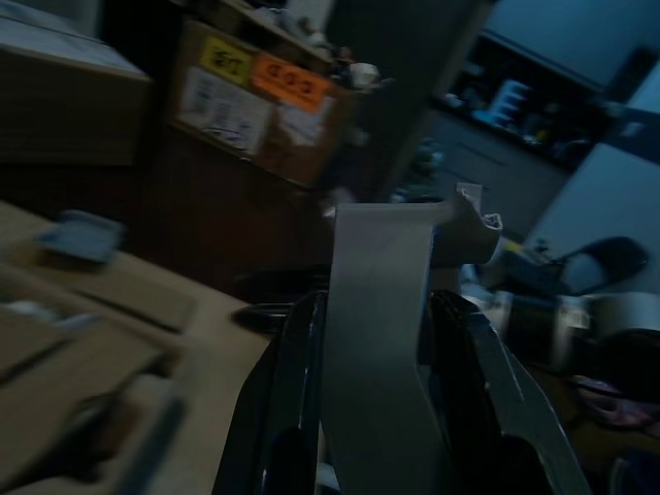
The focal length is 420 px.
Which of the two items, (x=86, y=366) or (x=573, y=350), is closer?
(x=86, y=366)

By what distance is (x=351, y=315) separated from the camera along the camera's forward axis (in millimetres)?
98

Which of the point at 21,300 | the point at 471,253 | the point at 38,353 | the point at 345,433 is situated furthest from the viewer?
the point at 21,300

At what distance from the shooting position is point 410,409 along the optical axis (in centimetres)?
8.8

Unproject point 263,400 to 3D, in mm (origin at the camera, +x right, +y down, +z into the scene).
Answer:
(-12, 27, 71)

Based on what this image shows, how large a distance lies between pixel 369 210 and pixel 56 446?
0.190m

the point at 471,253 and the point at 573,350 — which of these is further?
the point at 573,350

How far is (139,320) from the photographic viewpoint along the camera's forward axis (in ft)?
1.051

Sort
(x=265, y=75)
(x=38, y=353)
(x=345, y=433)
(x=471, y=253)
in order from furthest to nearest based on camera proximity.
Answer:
(x=265, y=75) > (x=38, y=353) > (x=471, y=253) > (x=345, y=433)

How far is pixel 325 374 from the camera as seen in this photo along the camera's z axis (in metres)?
0.094

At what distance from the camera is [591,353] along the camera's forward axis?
315 millimetres

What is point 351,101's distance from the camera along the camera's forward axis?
30.84 inches

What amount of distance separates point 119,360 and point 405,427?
0.218 meters

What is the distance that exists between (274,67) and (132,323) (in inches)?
23.20

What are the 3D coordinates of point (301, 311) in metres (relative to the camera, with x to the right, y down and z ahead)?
(-0.008, 0.016, 0.099)

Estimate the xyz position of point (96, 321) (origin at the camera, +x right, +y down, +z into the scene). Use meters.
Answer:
(-0.156, 0.051, 0.275)

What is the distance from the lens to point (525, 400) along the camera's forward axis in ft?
0.225

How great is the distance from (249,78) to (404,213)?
2.445 ft

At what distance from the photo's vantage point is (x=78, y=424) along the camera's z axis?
0.203 meters

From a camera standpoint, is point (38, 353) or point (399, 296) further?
point (38, 353)

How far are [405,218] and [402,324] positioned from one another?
0.027 metres

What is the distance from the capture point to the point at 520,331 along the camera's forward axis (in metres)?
0.333

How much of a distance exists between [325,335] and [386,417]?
2.2cm
